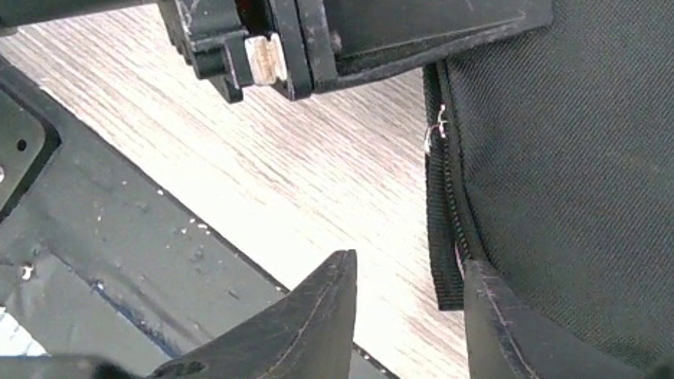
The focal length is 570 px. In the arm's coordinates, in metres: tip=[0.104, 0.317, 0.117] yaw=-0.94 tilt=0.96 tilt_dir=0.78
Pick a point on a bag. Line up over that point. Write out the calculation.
Bag: pixel (657, 159)
Going straight down, the gripper lands at: (428, 266)
Offset right in the picture ≈ 0.071 m
Offset up in the picture ≈ 0.035 m
Picture right, in the arm's axes = (cos(yaw), sin(yaw)) = (cos(-0.94), sin(-0.94)) = (0.590, -0.808)
Picture up, in the arm's axes = (-sin(yaw), cos(yaw)) = (0.808, 0.590)
Move = offset right × picture right + offset up × picture up = 0.071 × (0.590, -0.808) + 0.035 × (0.808, 0.590) = (0.070, -0.037) m
Target = tip + move = (0.104, 0.317) + (0.070, -0.037) = (0.174, 0.280) m
Length of the move = √(0.070² + (-0.037)²) = 0.079 m
Lined up to begin with (within 0.02 m)? 0.079 ≥ 0.02, so no
